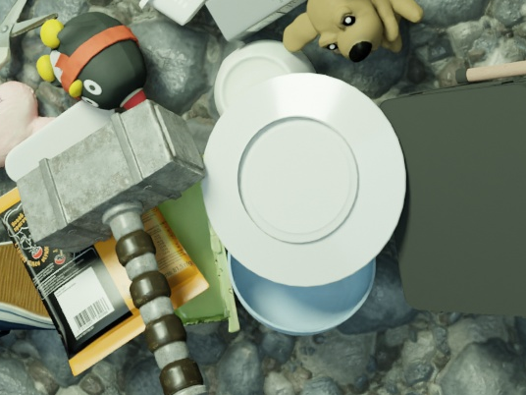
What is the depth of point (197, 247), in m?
0.94
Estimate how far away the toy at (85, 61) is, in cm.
97.0
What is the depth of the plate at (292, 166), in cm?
87.8
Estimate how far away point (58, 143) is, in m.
0.99
